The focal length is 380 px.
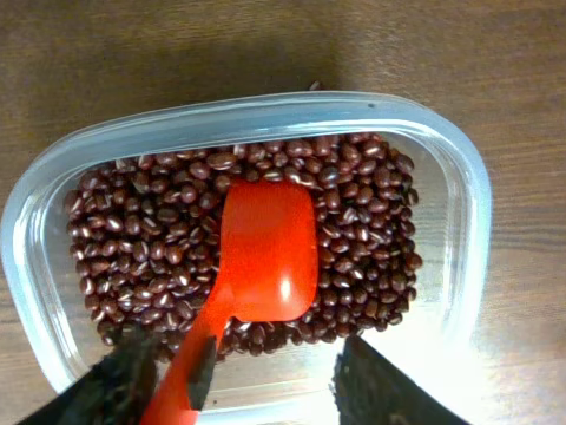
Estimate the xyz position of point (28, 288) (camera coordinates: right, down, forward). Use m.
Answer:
(-0.083, 0.025, 0.117)

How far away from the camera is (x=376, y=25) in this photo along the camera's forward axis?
17.8cm

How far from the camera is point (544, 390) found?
0.274 meters

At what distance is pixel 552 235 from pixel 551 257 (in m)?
0.015

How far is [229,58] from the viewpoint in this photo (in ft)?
0.568

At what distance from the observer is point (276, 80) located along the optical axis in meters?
0.179

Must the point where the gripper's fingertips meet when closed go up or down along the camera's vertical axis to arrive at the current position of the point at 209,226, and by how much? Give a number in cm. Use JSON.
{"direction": "up", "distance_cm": 2.9}

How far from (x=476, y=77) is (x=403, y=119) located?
10.3 centimetres

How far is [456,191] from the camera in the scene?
0.136m

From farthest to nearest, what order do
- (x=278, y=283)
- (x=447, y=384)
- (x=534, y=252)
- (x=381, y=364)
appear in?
(x=447, y=384)
(x=534, y=252)
(x=278, y=283)
(x=381, y=364)

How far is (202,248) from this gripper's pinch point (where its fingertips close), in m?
0.059

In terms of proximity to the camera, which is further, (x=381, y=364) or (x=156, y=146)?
(x=156, y=146)

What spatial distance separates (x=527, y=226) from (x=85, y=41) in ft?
0.815

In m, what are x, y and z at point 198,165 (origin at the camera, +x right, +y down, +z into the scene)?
(-0.031, -0.017, 0.139)

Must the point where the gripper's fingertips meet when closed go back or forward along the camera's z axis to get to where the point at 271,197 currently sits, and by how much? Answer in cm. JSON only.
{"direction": "forward", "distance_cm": 4.3}

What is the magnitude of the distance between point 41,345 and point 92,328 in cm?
2.6

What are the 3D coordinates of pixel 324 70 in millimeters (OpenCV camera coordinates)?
(19, -67, 181)

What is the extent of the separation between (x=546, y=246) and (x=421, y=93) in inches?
4.81

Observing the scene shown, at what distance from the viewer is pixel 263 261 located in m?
0.132

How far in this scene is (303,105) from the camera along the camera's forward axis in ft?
0.376

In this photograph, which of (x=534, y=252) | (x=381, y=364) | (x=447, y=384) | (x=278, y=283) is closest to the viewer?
(x=381, y=364)

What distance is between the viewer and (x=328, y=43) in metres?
0.178

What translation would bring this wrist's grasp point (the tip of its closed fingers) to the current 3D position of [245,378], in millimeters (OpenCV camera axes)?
(-15, 68, 141)

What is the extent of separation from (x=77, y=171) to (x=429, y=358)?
232 millimetres

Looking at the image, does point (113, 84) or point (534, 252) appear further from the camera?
point (534, 252)

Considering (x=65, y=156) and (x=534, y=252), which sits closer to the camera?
(x=65, y=156)

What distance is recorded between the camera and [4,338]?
202mm
